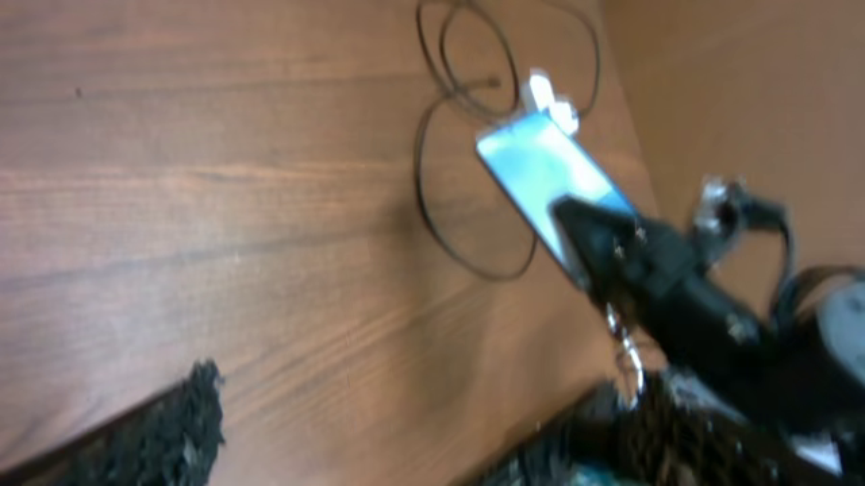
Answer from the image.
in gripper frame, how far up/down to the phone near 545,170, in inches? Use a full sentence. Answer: In gripper coordinates, the vertical correction needed to align with the phone near 545,170 is 1.3 in down.
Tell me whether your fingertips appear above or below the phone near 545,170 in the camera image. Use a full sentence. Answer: The fingertips appear below the phone near 545,170 in the camera image.
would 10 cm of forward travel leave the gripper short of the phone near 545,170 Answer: yes
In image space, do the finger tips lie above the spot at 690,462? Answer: Yes.
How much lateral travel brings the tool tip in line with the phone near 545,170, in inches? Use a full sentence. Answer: Seen from the wrist camera, the phone near 545,170 is offset from the fingertips by 3.6 in to the right.
